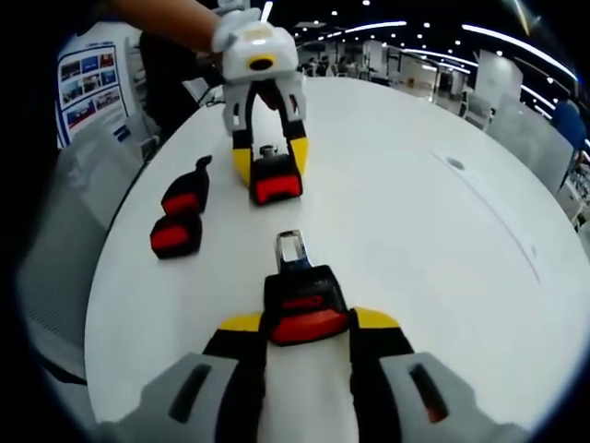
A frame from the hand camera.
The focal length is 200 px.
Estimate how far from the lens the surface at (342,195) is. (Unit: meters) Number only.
0.208
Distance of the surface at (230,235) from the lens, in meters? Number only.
0.177
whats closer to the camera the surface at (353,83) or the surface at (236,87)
surface at (236,87)
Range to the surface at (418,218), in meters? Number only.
0.179
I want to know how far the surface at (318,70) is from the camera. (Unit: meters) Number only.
4.339
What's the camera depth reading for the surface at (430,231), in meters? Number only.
0.166
